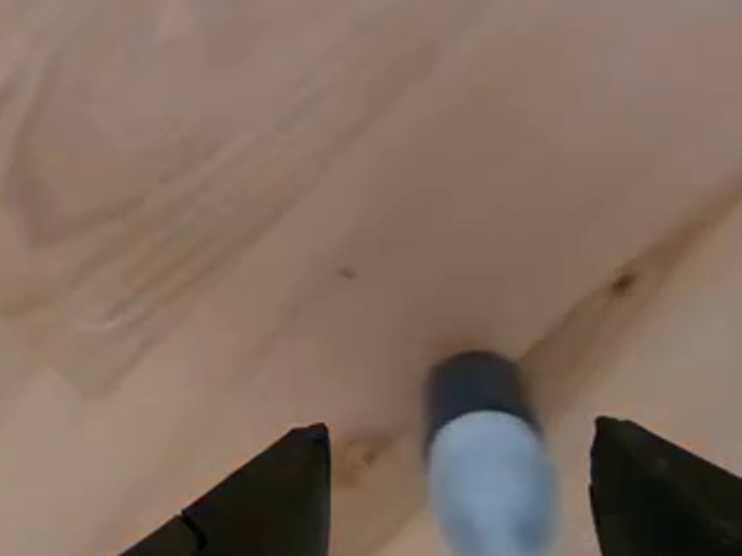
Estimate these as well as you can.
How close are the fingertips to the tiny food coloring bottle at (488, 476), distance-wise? It's 11 millimetres.
